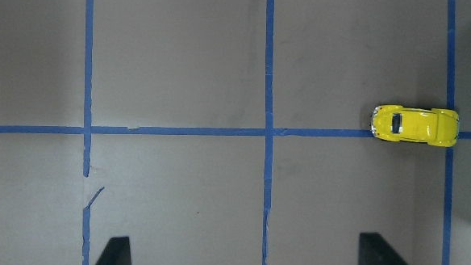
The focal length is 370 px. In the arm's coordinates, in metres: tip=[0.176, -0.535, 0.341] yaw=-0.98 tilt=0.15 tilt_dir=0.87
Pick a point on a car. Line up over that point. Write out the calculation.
Car: at (394, 123)
Spot straight below the gripper: (235, 162)
Error right in the image ≈ 0.203 m
Error up in the image ≈ 0.049 m
Image right, in the arm's axes = (cos(yaw), sin(yaw)) = (cos(-0.98), sin(-0.98)) = (0.557, -0.830)
Image up, in the arm's axes = (-sin(yaw), cos(yaw)) = (0.830, 0.557)
Move = error right × image right + error up × image up = 0.203 × (0.557, -0.830) + 0.049 × (0.830, 0.557) = (0.154, -0.141) m
Goal = tip + move = (0.176, -0.535) + (0.154, -0.141) = (0.330, -0.676) m
Length of the move = √(0.154² + (-0.141)²) = 0.209 m
Lined up already (within 0.02 m)? 0.209 ≥ 0.02, so no
